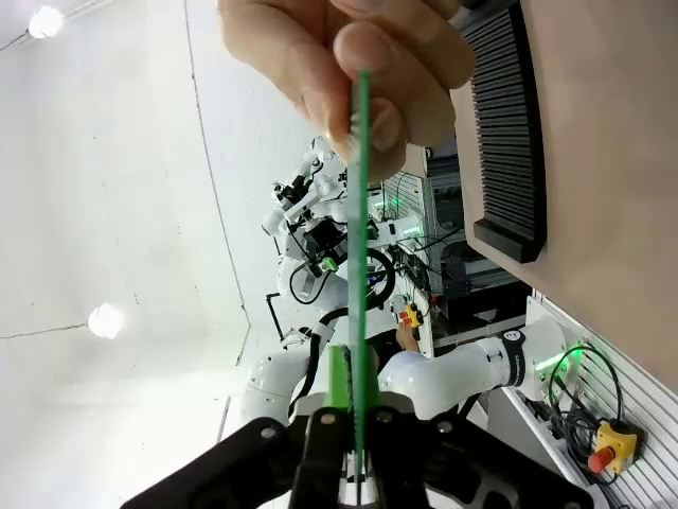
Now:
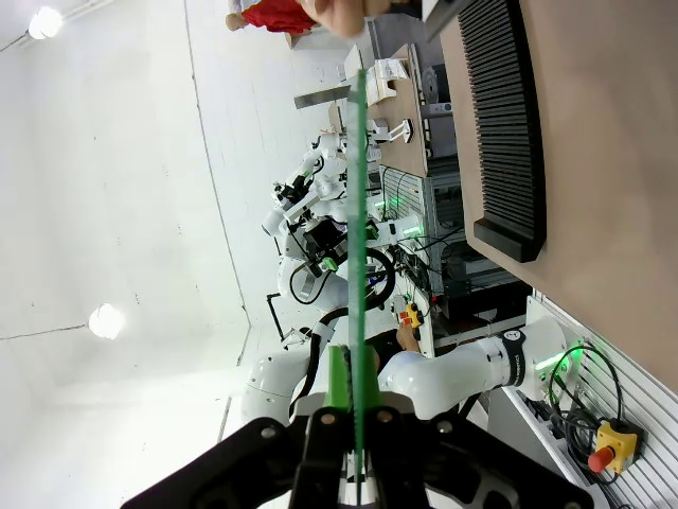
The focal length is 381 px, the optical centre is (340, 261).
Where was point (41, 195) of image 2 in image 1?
[41, 195]
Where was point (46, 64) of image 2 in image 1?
[45, 63]
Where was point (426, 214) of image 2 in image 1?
[426, 215]
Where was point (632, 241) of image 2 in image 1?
[633, 242]
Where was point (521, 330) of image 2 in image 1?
[521, 330]
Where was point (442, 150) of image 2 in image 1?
[442, 150]
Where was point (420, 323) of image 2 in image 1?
[419, 324]
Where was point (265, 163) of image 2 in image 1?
[264, 163]
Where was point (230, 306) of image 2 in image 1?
[229, 306]
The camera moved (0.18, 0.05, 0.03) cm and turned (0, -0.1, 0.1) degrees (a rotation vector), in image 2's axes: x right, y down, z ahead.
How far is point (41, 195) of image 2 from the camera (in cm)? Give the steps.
Match in image 1: (41, 195)
Lens distortion: too large to triangulate
Depth ≈ 407.8 cm
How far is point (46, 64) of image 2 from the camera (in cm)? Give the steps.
Match in image 1: (45, 63)
Lens distortion: too large to triangulate
Depth ≈ 354.7 cm
